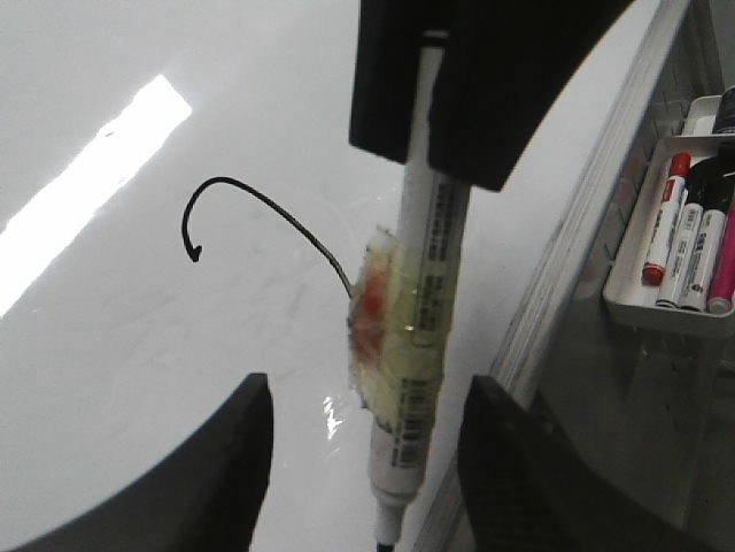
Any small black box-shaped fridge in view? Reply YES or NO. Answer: NO
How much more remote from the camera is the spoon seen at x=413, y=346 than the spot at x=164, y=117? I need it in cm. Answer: not in view
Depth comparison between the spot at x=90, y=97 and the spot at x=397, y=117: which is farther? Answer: spot at x=90, y=97
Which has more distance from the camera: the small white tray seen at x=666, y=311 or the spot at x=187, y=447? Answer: small white tray seen at x=666, y=311
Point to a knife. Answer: not in view
